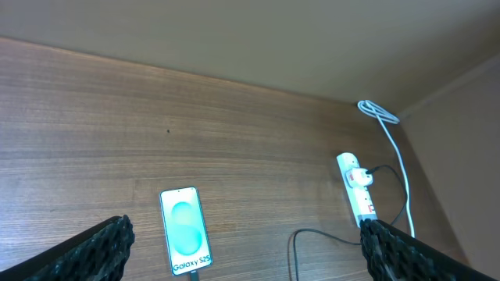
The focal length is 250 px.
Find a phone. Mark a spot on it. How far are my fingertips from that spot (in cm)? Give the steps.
Where the fingertips would meet: at (247, 230), depth ≈ 9.5 cm
Phone: at (190, 253), depth ≈ 43.2 cm
Ahead = object depth − fingertip depth = 43.2 − 9.5 = 33.7 cm
Right of the fingertips ≈ -10.2 cm
Down from the fingertips ≈ 15.8 cm
Total distance = √(ahead² + right² + down²) = √(33.7² + (-10.2)² + 15.8²) = 38.6 cm
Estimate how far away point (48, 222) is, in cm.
37.2
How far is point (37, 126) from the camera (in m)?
0.426
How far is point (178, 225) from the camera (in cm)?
44.5
